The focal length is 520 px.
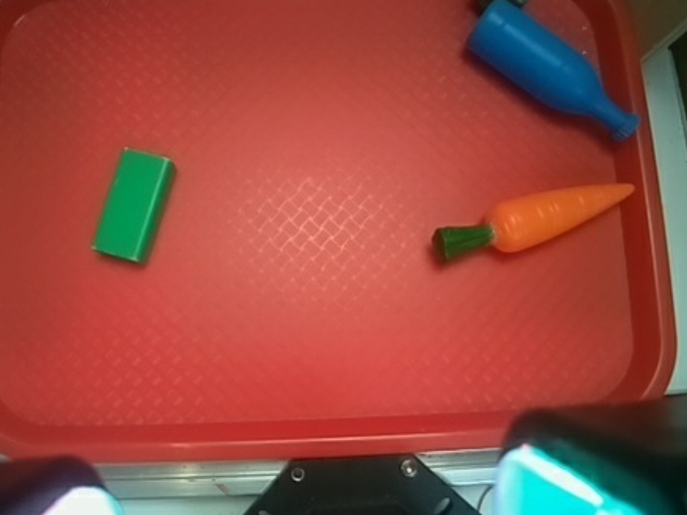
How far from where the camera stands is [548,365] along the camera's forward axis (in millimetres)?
300

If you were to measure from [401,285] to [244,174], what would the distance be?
112mm

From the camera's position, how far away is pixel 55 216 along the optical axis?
293mm

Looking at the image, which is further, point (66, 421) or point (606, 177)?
point (606, 177)

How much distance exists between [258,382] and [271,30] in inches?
8.40

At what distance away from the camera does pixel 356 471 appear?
26.5cm

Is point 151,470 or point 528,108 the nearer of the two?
point 151,470

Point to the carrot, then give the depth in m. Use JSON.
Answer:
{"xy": [539, 221], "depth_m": 0.297}

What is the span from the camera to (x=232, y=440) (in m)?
0.266

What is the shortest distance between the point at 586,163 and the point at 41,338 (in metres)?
0.340

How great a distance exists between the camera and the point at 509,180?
31.8 centimetres

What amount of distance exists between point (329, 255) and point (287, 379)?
2.95 inches

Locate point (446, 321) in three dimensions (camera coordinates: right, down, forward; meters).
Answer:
(0.060, 0.037, 0.300)

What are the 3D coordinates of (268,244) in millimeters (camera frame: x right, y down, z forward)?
(-43, -8, 300)

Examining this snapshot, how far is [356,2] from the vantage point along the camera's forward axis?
331mm

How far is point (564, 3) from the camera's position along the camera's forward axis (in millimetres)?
343

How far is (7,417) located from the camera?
266 mm
